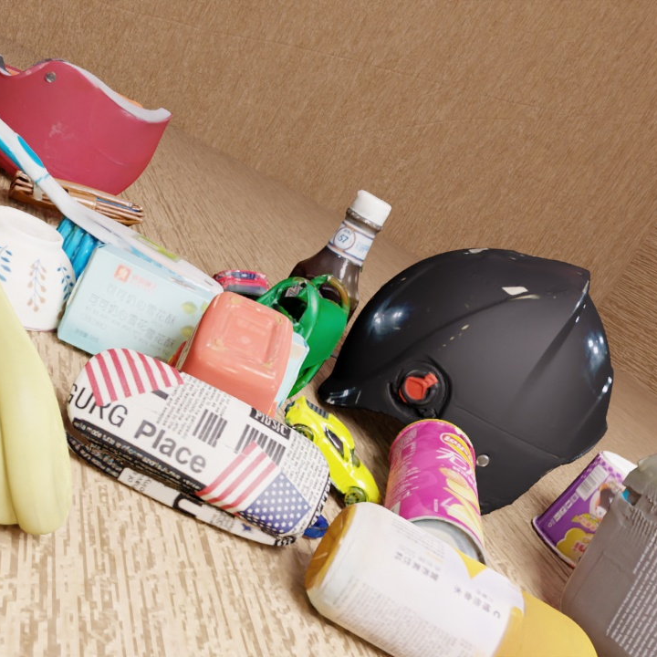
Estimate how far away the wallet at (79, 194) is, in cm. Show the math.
Endpoints: (9, 185), (144, 214)
Actual size: about 14.3 cm
Size in the image = sqrt((144 - 9)^2 + (214 - 185)^2) = 138 px
Focal length: about 840 px
Distance = focal length * actual size / size in the image = 840 * 14.3 / 138 = 87.0 cm
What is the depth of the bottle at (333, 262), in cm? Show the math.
Endpoints: (389, 204), (324, 296)
Actual size: about 11.0 cm
Size in the image = sqrt((389 - 324)^2 + (296 - 204)^2) = 113 px
Distance = focal length * actual size / size in the image = 840 * 11.0 / 113 = 81.8 cm
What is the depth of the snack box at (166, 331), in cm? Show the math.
Endpoints: (71, 292), (297, 379)
Actual size: about 18.3 cm
Size in the image = sqrt((297 - 71)^2 + (379 - 292)^2) = 242 px
Distance = focal length * actual size / size in the image = 840 * 18.3 / 242 = 63.5 cm
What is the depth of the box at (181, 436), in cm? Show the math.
Endpoints: (72, 388), (321, 512)
Actual size: about 16.1 cm
Size in the image = sqrt((321 - 72)^2 + (512 - 388)^2) = 278 px
Distance = focal length * actual size / size in the image = 840 * 16.1 / 278 = 48.6 cm
